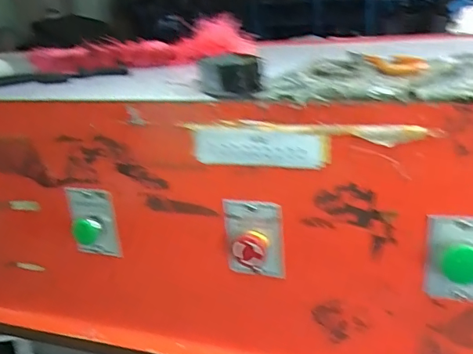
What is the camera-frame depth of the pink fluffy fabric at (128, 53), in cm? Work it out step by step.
Edge pixels: (30, 61), (244, 34)
Real size across the line of sight ≈ 36.1 cm
Size in the image = sqrt((244 - 30)^2 + (61 - 34)^2) = 216 px
Focal length ≈ 490 px
Depth = focal length * real size / size in the image = 490 * 36.1 / 216 = 81.9 cm
